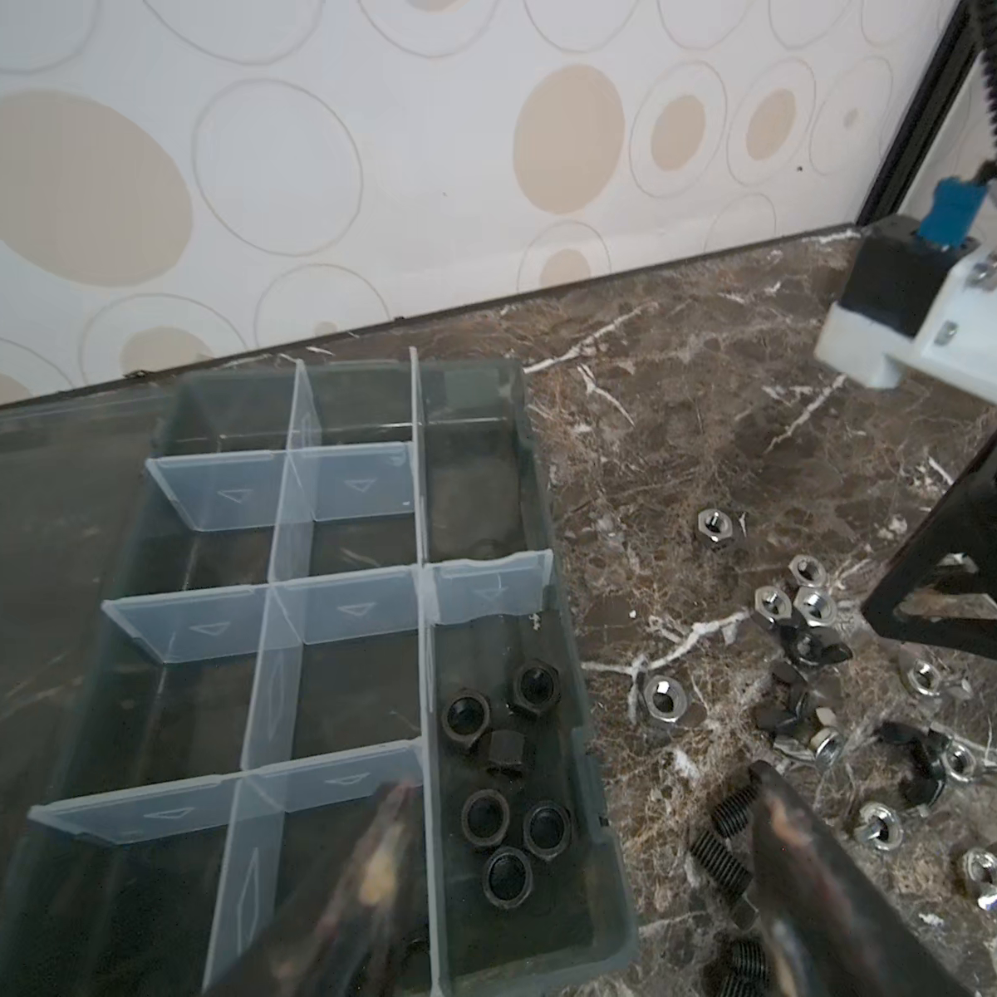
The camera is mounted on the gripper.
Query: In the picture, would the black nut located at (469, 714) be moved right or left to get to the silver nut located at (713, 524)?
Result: Right
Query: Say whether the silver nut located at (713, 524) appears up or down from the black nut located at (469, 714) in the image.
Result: Up
